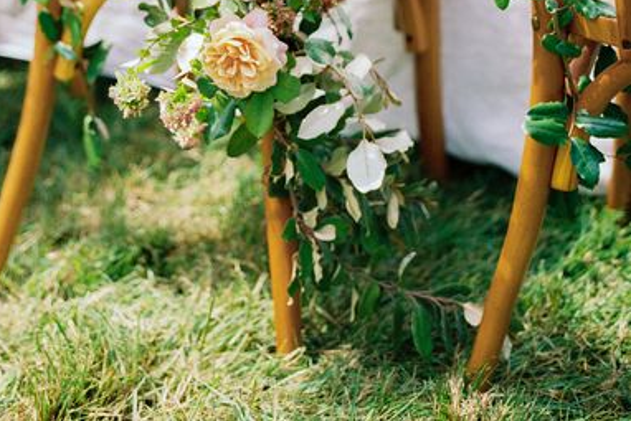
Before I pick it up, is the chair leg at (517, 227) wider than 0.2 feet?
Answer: no
